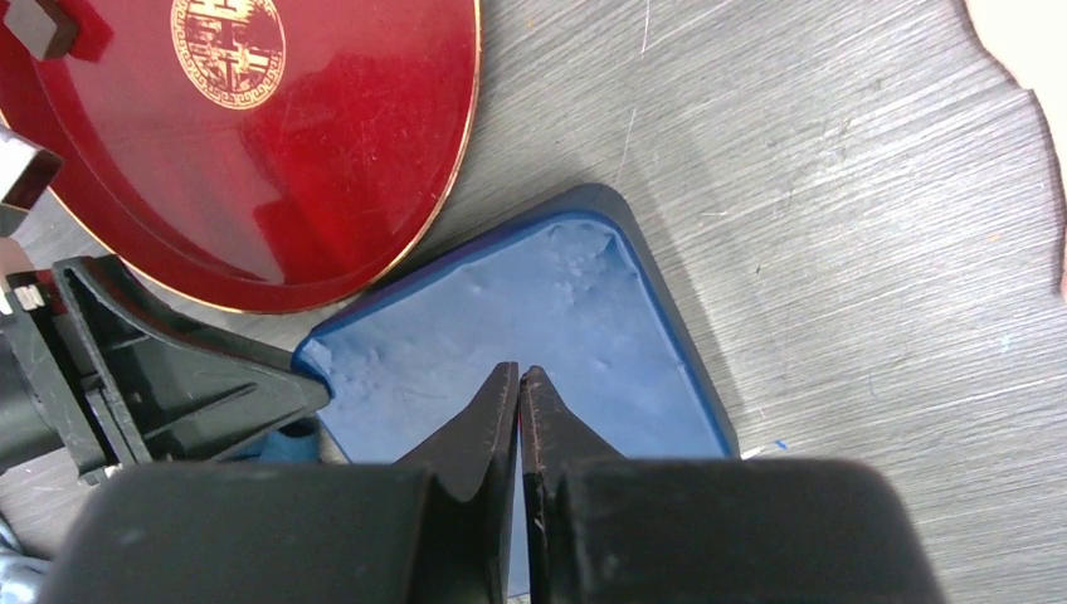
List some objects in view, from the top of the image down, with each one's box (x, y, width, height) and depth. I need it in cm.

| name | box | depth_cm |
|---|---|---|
| red round tray | [0, 0, 479, 313] | 31.2 |
| blue rectangular box | [293, 185, 444, 278] | 24.3 |

